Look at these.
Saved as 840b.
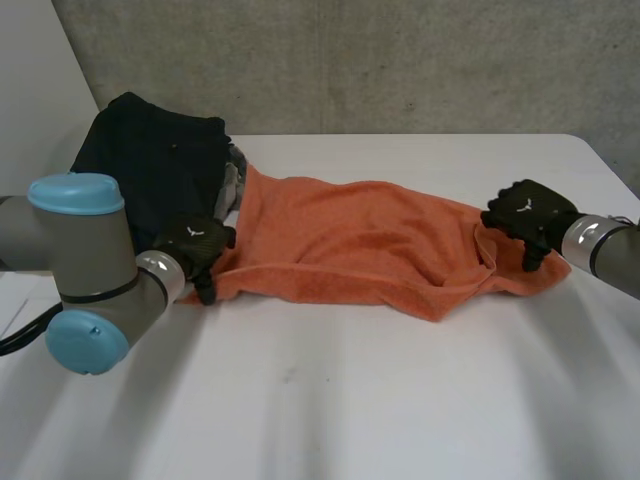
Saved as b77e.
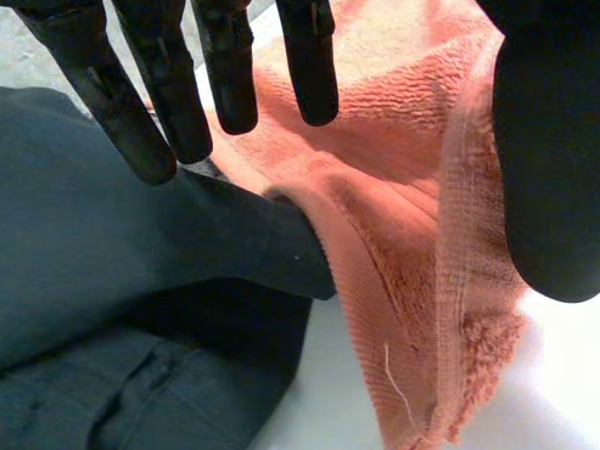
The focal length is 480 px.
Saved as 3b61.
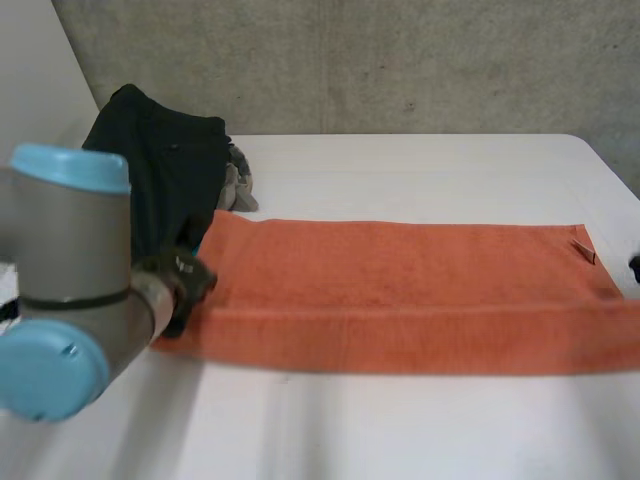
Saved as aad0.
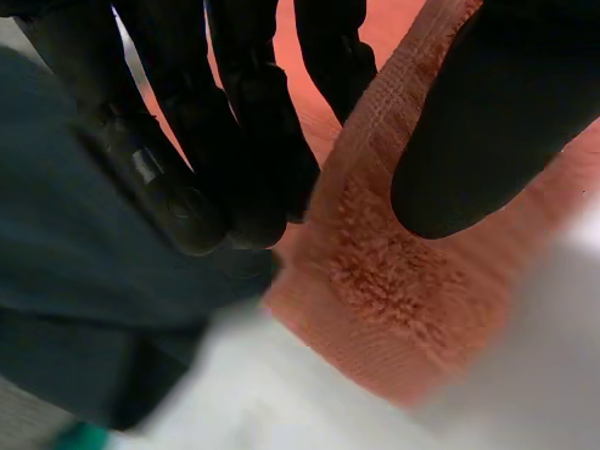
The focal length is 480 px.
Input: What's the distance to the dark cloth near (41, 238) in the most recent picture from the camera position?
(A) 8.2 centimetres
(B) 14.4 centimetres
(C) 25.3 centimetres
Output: C
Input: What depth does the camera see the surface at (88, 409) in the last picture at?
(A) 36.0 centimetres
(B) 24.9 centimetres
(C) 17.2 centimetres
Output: B
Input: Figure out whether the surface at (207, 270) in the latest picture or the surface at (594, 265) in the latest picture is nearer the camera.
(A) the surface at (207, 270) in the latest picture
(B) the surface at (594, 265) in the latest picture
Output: B
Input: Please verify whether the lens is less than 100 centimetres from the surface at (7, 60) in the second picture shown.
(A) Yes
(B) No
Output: A
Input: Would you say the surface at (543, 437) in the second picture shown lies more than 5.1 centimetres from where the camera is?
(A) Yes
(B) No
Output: A
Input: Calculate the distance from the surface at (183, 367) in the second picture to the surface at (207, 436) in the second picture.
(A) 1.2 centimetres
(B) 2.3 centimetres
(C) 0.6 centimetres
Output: B
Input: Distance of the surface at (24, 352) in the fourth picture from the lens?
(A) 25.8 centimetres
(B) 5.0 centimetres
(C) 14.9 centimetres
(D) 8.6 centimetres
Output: A
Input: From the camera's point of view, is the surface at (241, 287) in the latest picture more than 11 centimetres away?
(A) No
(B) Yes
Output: B
